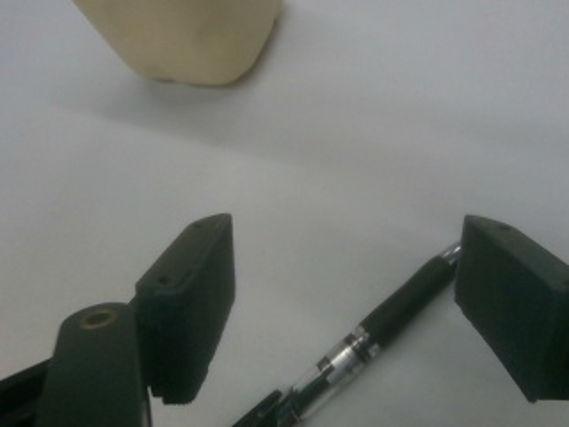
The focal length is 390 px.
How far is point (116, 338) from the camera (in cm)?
6.1
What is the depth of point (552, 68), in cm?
18.2
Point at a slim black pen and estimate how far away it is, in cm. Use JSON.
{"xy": [283, 410], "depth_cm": 13.1}
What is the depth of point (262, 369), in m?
0.147
